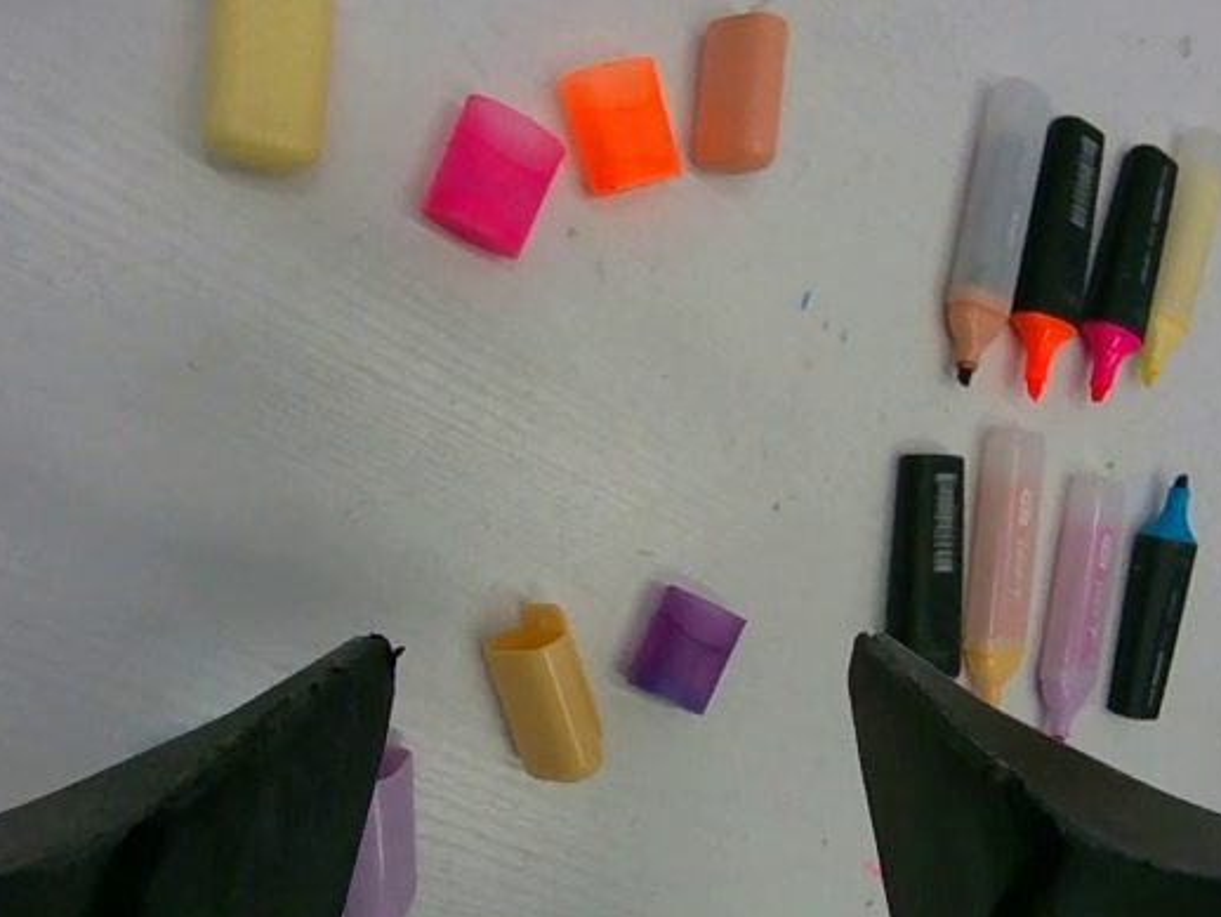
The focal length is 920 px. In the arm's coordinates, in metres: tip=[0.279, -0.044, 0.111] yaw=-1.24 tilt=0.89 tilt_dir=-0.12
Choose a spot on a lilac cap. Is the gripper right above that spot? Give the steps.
Lilac cap: at (383, 882)
Where the gripper would land: (461, 565)
Gap right in the picture ≈ -0.024 m
Gap up in the picture ≈ -0.070 m
Picture right, in the arm's axes = (cos(yaw), sin(yaw)) = (cos(-1.24), sin(-1.24)) = (0.325, -0.946)
Picture up, in the arm's axes = (-sin(yaw), cos(yaw)) = (0.946, 0.325)
Move = gap right × picture right + gap up × picture up = -0.024 × (0.325, -0.946) + (-0.070) × (0.946, 0.325) = (-0.074, 0.000) m
Target = tip + move = (0.279, -0.044) + (-0.074, 0.000) = (0.205, -0.044) m
Length of the move = √((-0.074)² + 0.000²) = 0.074 m
Lined up (within 0.02 m)? 0.074 ≥ 0.02, so no
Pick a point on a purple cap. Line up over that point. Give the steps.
Purple cap: at (694, 635)
Where the gripper would land: (461, 565)
Gap right in the picture ≈ 0.062 m
Gap up in the picture ≈ -0.022 m
Picture right, in the arm's axes = (cos(yaw), sin(yaw)) = (cos(-1.24), sin(-1.24)) = (0.325, -0.946)
Picture up, in the arm's axes = (-sin(yaw), cos(yaw)) = (0.946, 0.325)
Move = gap right × picture right + gap up × picture up = 0.062 × (0.325, -0.946) + (-0.022) × (0.946, 0.325) = (-0.001, -0.066) m
Target = tip + move = (0.279, -0.044) + (-0.001, -0.066) = (0.278, -0.110) m
Length of the move = √((-0.001)² + (-0.066)²) = 0.066 m
Lined up to begin with (within 0.02 m)? 0.066 ≥ 0.02, so no
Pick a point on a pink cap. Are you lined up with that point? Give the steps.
Pink cap: at (498, 163)
Where the gripper would land: (461, 565)
Gap right in the picture ≈ 0.006 m
Gap up in the picture ≈ 0.098 m
Picture right, in the arm's axes = (cos(yaw), sin(yaw)) = (cos(-1.24), sin(-1.24)) = (0.325, -0.946)
Picture up, in the arm's axes = (-sin(yaw), cos(yaw)) = (0.946, 0.325)
Move = gap right × picture right + gap up × picture up = 0.006 × (0.325, -0.946) + 0.098 × (0.946, 0.325) = (0.095, 0.026) m
Target = tip + move = (0.279, -0.044) + (0.095, 0.026) = (0.374, -0.018) m
Length of the move = √(0.095² + 0.026²) = 0.098 m
Lined up (within 0.02 m)? 0.098 ≥ 0.02, so no
